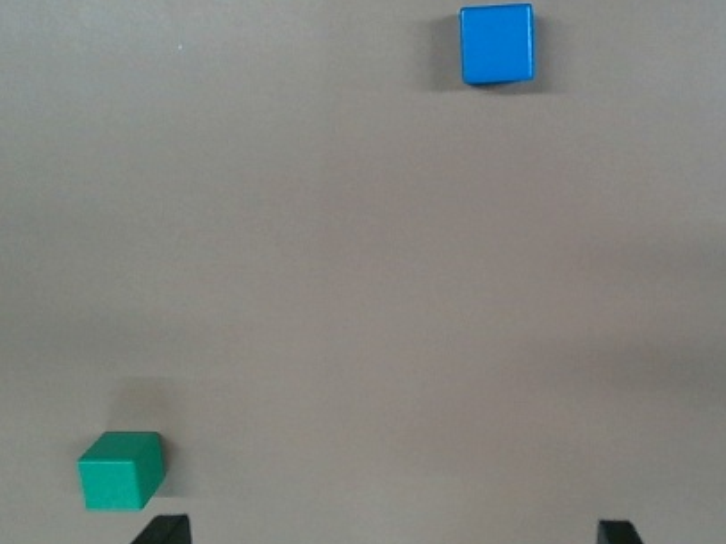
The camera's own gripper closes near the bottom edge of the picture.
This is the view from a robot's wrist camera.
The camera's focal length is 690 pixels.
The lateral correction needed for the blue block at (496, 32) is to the right.
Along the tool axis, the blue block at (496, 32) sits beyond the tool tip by 32.7cm.
